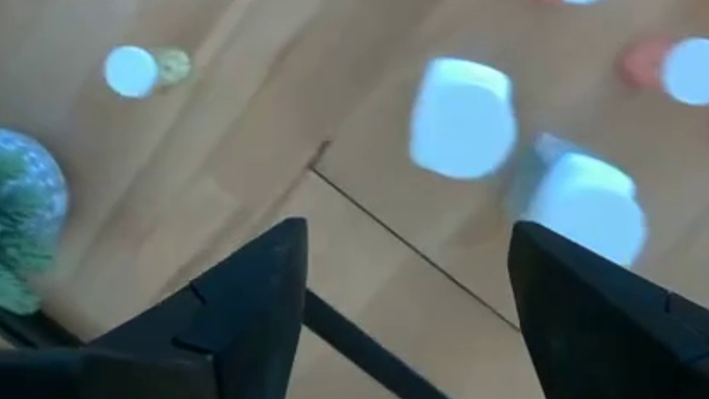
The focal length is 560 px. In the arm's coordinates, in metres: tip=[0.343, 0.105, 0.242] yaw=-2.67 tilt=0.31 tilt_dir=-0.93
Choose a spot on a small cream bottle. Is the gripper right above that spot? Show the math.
Small cream bottle: at (148, 69)
Where the gripper would land: (398, 173)
Offset right in the picture ≈ -0.133 m
Offset up in the picture ≈ 0.057 m
Picture right, in the arm's axes = (cos(yaw), sin(yaw)) = (cos(-2.67), sin(-2.67)) = (-0.891, -0.454)
Picture up, in the arm's axes = (-sin(yaw), cos(yaw)) = (0.454, -0.891)
Move = offset right * picture right + offset up * picture up = -0.133 * (-0.891, -0.454) + 0.057 * (0.454, -0.891) = (0.144, 0.010) m
New position = tip + move = (0.343, 0.105) + (0.144, 0.010) = (0.487, 0.115) m
Distance to move = sqrt(0.144^2 + 0.010^2) = 0.144 m
Lined up (within 0.02 m)? 0.144 >= 0.02, so no
